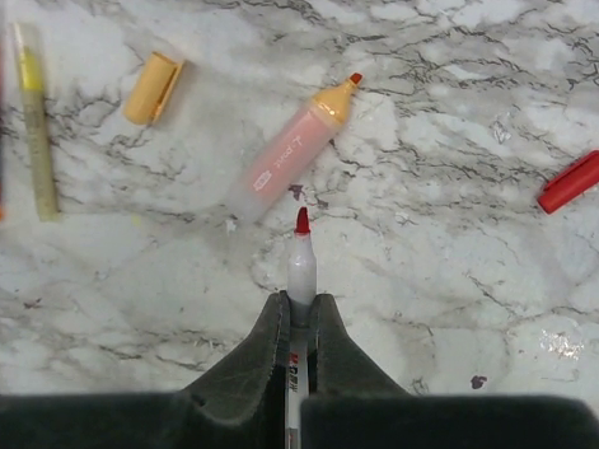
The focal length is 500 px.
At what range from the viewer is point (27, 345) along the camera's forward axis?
0.349 m

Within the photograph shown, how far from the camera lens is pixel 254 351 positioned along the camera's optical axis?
0.324 ft

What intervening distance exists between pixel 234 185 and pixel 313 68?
7.9 centimetres

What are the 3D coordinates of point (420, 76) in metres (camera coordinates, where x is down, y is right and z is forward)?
(-0.079, 0.065, 0.266)

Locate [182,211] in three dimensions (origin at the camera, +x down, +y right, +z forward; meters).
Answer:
(-0.008, -0.071, 0.308)

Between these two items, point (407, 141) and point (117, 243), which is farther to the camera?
point (117, 243)

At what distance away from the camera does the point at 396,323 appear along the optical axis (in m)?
0.287

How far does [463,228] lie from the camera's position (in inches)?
10.68

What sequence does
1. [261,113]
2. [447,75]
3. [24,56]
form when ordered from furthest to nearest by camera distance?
[24,56], [261,113], [447,75]

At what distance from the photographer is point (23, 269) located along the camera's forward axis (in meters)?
0.340

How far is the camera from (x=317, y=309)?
0.128 meters

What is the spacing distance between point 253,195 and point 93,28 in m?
0.142

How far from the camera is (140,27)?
11.76 inches

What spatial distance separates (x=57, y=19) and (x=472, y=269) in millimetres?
286

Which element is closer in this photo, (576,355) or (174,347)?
(576,355)

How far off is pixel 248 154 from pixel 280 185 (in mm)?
31

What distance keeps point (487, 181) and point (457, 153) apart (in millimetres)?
22

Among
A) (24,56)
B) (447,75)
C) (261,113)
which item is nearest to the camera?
(447,75)

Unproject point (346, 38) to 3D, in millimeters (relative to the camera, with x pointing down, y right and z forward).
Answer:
(-101, 26, 273)

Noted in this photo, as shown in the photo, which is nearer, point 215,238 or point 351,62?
point 351,62

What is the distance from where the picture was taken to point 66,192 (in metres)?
0.325

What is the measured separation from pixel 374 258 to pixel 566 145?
0.119 metres

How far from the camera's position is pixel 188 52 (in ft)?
0.965
